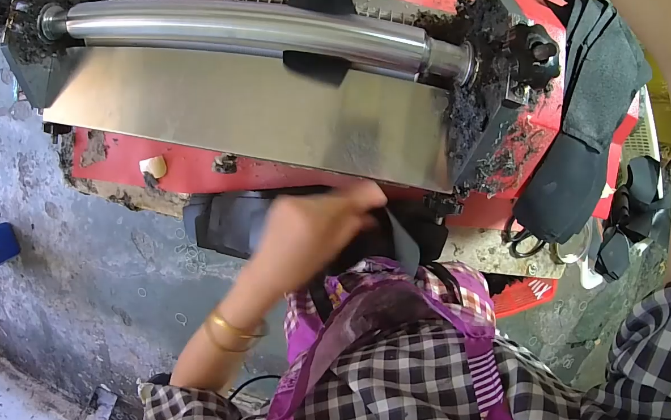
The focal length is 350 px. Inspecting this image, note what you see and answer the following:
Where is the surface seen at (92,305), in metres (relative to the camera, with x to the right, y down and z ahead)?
(-1.165, 0.508, 1.363)

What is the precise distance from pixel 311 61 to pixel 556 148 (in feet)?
0.845

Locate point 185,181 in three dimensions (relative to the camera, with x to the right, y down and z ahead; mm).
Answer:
(-244, -44, 529)

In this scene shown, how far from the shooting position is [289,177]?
52.9 centimetres

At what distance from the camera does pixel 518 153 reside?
28.0cm

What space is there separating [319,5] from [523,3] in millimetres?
211

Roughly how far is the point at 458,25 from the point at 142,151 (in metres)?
0.511

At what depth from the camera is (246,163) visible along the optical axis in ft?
1.723

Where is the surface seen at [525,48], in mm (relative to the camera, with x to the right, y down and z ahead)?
(135, -105, 195)

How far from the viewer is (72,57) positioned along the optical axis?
33.0cm

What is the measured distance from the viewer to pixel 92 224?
4.187ft

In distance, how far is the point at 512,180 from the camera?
0.308 m

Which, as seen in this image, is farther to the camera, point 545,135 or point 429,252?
point 429,252

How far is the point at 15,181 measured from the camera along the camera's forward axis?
1.214 metres

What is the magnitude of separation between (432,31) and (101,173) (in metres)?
0.585

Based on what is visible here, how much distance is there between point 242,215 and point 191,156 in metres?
0.133

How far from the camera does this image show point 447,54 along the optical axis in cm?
27.4

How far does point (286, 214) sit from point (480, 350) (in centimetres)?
19.1

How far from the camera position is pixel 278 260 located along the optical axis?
295mm

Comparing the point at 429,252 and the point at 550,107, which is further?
the point at 429,252
